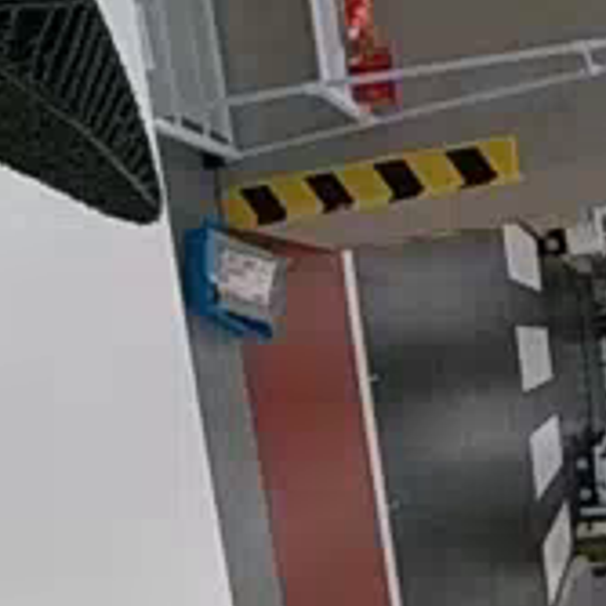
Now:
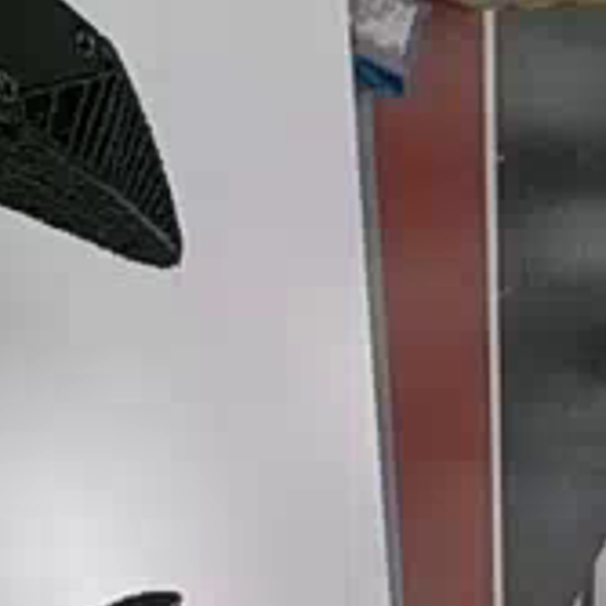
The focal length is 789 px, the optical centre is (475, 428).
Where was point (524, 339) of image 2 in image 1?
[419, 545]
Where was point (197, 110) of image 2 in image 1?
[39, 504]
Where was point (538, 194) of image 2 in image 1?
[413, 402]
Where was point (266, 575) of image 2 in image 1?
out of view
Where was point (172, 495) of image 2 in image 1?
out of view
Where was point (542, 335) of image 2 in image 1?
[437, 538]
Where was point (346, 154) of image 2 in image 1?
[201, 491]
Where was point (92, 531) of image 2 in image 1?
out of view
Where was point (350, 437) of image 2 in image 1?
out of view
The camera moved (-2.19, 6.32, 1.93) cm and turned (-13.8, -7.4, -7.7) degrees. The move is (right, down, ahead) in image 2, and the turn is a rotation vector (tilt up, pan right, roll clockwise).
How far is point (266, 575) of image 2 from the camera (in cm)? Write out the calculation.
In image 1: out of view, so can't triangulate
Depth: about 42.0 cm
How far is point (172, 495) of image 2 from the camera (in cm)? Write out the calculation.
In image 1: out of view, so can't triangulate
Depth: about 34.9 cm
